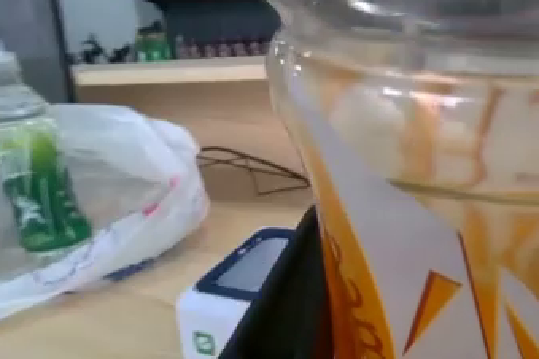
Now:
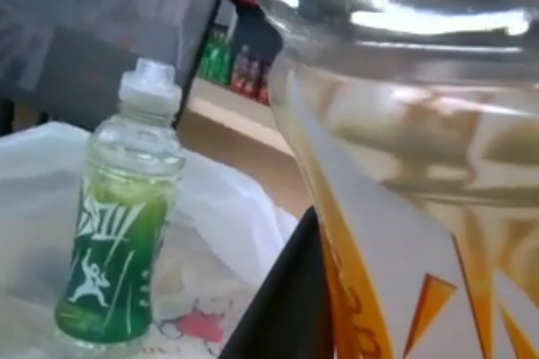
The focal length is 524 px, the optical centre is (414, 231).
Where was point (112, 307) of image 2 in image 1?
[50, 221]
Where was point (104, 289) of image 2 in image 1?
[38, 211]
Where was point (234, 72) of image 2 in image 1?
hidden
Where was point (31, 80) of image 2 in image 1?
out of view
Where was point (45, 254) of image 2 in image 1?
[5, 217]
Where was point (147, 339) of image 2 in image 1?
[92, 240]
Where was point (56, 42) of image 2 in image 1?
out of view
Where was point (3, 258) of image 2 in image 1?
out of view
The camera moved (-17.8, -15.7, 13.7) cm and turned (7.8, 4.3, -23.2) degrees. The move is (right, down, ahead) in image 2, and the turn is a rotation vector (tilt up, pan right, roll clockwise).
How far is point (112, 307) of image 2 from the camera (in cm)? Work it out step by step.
Match in image 1: (50, 221)
Lens distortion: small
With the camera's turn undone = (50, 221) rotated by (-7.8, -4.3, 23.2) degrees = (16, 135)
Parallax in y = 135 - 307 = -172 px
Pixels from centre = 135 - 231 = -96 px
Depth = (focal length * move down - pixels from centre * move ahead) / parallax = (524 * (-15.7) - (-96) * 13.7) / (-172) = (-8226.8 - (-1315.2)) / (-172) = -6911.6 / (-172) = 40.2 cm
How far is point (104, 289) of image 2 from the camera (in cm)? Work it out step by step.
Match in image 1: (38, 211)
Lens distortion: small
With the camera's turn undone = (38, 211) rotated by (-7.8, -4.3, 23.2) degrees = (9, 120)
Parallax in y = 120 - 289 = -169 px
Pixels from centre = 120 - 231 = -111 px
Depth = (focal length * move down - pixels from centre * move ahead) / parallax = (524 * (-15.7) - (-111) * 13.7) / (-169) = (-8226.8 - (-1520.7)) / (-169) = -6706.1 / (-169) = 39.7 cm
